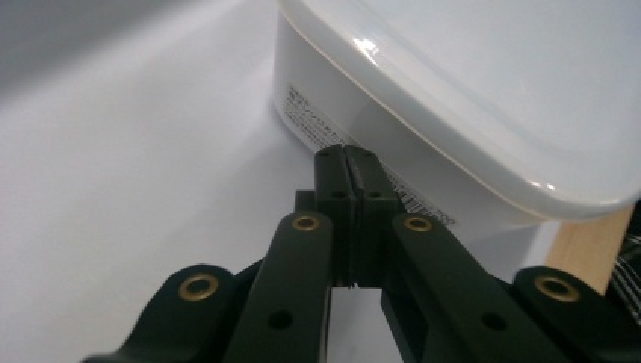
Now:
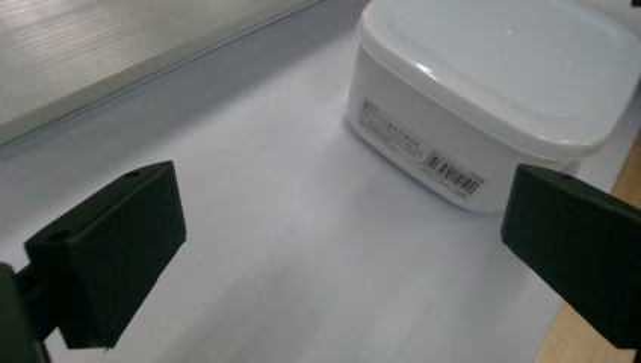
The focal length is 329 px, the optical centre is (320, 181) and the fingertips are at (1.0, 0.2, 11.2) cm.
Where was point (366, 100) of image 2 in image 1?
[293, 88]
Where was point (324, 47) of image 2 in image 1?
out of view
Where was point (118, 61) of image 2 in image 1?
out of view
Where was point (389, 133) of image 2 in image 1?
[326, 139]
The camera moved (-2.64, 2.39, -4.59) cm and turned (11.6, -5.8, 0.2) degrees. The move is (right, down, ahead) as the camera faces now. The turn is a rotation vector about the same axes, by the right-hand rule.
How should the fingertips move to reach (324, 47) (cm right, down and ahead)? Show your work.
Match in image 1: out of view, so can't triangulate
Depth by eye ≈ 23.6 cm
Right of the camera = (x − centre x) × depth ÷ focal length = (324 − 320) × 23.6 ÷ 329 = 0.3 cm
Down from the camera = (y − centre y) × depth ÷ focal length = (47 − 181) × 23.6 ÷ 329 = -9.6 cm
Offset = (right, down, depth) − fingertips = (0.3, -9.6, 23.6) − (1.0, 0.2, 11.2) = (-0.7, -9.8, 12.4) cm
Between the fingers? no
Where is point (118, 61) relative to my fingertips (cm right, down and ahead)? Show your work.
Match in image 1: out of view, so can't triangulate
Depth by eye ≈ 18.0 cm
Right of the camera ≈ -11.2 cm
Down from the camera ≈ -6.7 cm
Offset = (right, down, depth) − fingertips = (-11.2, -6.7, 18.0) − (1.0, 0.2, 11.2) = (-12.2, -6.9, 6.8) cm
Between the fingers? no
